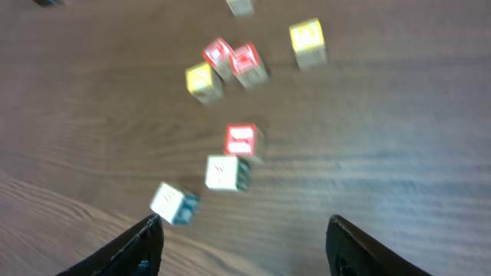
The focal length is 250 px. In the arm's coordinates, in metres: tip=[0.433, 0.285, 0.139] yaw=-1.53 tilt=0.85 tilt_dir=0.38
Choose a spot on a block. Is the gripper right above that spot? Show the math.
Block: at (174, 202)
Going straight down, the gripper lands at: (301, 229)
Gap right in the picture ≈ -0.116 m
Gap up in the picture ≈ 0.025 m
Picture right, in the arm's axes = (cos(yaw), sin(yaw)) = (cos(-1.53), sin(-1.53)) = (0.041, -0.999)
Picture up, in the arm's axes = (-sin(yaw), cos(yaw)) = (0.999, 0.041)
Move = gap right * picture right + gap up * picture up = -0.116 * (0.041, -0.999) + 0.025 * (0.999, 0.041) = (0.020, 0.117) m
Goal = tip + move = (0.433, 0.285) + (0.020, 0.117) = (0.453, 0.402) m
Length of the move = sqrt(0.020^2 + 0.117^2) = 0.119 m
Lined up (within 0.02 m)? 0.119 >= 0.02, so no
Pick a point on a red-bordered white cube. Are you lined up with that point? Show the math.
Red-bordered white cube: at (244, 137)
Going straight down, the gripper lands at: (301, 229)
Gap right in the picture ≈ -0.043 m
Gap up in the picture ≈ 0.082 m
Picture right, in the arm's axes = (cos(yaw), sin(yaw)) = (cos(-1.53), sin(-1.53)) = (0.041, -0.999)
Picture up, in the arm's axes = (-sin(yaw), cos(yaw)) = (0.999, 0.041)
Move = gap right * picture right + gap up * picture up = -0.043 * (0.041, -0.999) + 0.082 * (0.999, 0.041) = (0.080, 0.046) m
Goal = tip + move = (0.433, 0.285) + (0.080, 0.046) = (0.513, 0.331) m
Length of the move = sqrt(0.080^2 + 0.046^2) = 0.092 m
Lined up (within 0.02 m)? 0.092 >= 0.02, so no
